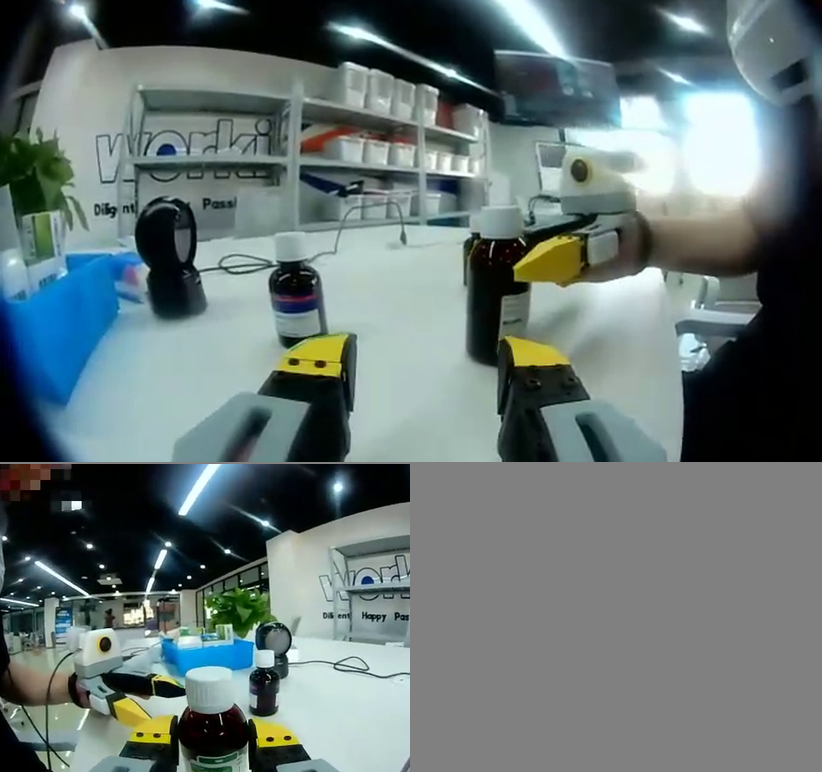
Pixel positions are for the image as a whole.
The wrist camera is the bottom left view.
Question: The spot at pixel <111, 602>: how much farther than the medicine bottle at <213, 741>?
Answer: I'd say 5.68 metres.

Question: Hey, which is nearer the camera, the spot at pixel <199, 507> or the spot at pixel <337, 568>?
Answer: The spot at pixel <337, 568>, it seems.

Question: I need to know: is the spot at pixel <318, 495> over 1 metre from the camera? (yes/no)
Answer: yes

